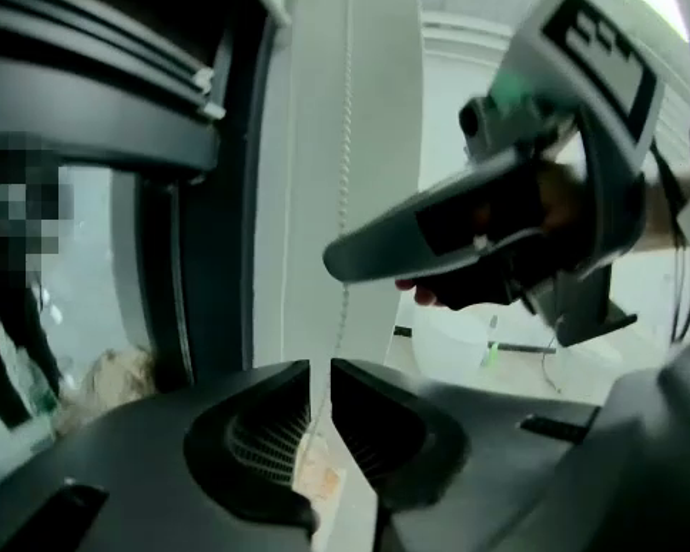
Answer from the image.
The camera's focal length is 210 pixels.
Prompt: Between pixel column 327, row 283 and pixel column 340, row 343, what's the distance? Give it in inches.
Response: About 3.8 inches.

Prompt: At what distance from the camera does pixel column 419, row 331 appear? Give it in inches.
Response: It's roughly 55.0 inches from the lens.

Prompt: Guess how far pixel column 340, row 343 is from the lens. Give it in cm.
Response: It's roughly 32.8 centimetres from the lens.

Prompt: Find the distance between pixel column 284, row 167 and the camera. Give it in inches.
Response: I'd say 10.9 inches.

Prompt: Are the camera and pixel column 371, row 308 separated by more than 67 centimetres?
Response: No.

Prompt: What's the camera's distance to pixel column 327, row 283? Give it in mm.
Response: About 309 millimetres.

